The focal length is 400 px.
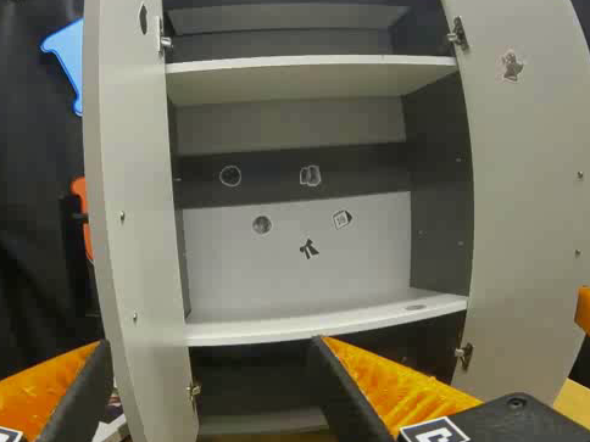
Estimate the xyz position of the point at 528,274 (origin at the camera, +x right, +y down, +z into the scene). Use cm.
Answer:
(31.0, 8.8, 44.5)

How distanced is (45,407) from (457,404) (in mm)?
125

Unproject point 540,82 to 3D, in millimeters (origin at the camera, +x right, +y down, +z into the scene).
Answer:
(306, -170, 374)

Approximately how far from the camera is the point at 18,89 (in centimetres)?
76.8

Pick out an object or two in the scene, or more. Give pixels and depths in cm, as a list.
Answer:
- grey shoe cabinet (307, 87): 63.2 cm

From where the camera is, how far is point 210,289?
2.525ft

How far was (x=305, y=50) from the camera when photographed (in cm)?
70.3

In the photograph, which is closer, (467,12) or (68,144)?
(467,12)

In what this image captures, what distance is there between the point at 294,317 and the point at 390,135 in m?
0.46

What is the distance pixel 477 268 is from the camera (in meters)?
0.56

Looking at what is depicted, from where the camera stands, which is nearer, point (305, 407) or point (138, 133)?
point (138, 133)

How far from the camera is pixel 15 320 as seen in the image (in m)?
0.81

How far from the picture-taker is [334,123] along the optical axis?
2.523 feet

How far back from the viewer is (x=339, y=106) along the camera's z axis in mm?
767

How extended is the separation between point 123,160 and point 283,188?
0.50 metres

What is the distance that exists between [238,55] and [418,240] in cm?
55.1

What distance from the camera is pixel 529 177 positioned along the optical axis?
0.43 metres

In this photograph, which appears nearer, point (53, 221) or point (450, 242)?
point (450, 242)
